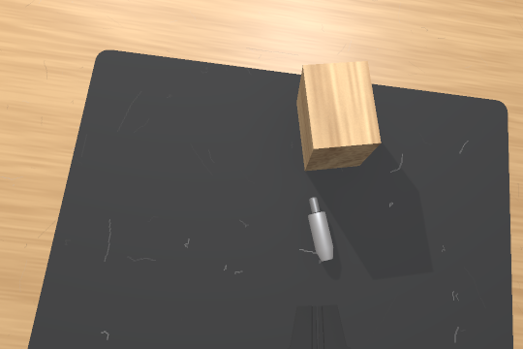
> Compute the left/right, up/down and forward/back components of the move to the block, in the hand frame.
1.2 cm to the right, 6.9 cm up and 8.7 cm forward to get there.
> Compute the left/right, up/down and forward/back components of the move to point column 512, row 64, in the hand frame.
15.7 cm to the right, 8.9 cm up and 18.4 cm forward to get there.
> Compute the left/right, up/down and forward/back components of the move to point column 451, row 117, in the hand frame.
10.3 cm to the right, 5.3 cm up and 15.3 cm forward to get there.
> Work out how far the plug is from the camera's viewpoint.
Roughly 25.2 cm from the viewpoint.
